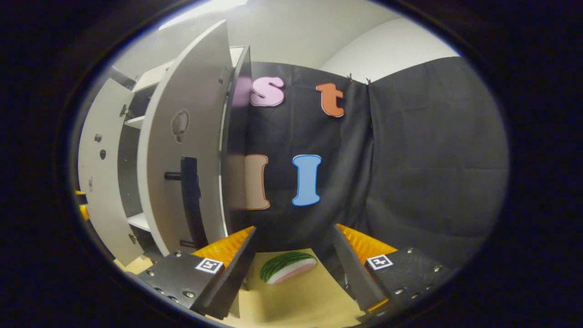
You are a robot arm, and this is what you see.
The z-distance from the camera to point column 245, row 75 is 44.3 centimeters.
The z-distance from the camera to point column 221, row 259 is 7.7 centimeters.
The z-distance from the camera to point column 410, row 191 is 59.7 centimeters.
